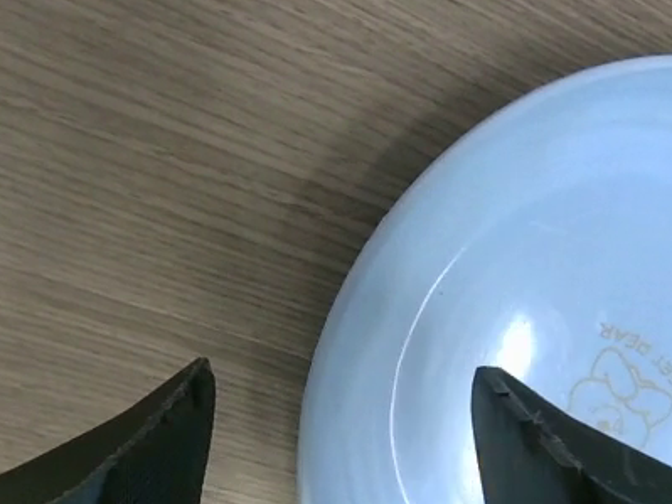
The depth of the spot at pixel <408, 503> is 18.5 centimetres.
The spot at pixel <618, 134> sits 17.9 centimetres from the camera.
The spot at pixel <618, 134> and the spot at pixel <548, 219> sit about 3.0 centimetres from each other.
The straight-line distance between the spot at pixel <425, 83> and the spot at pixel <73, 182> is 9.3 centimetres.
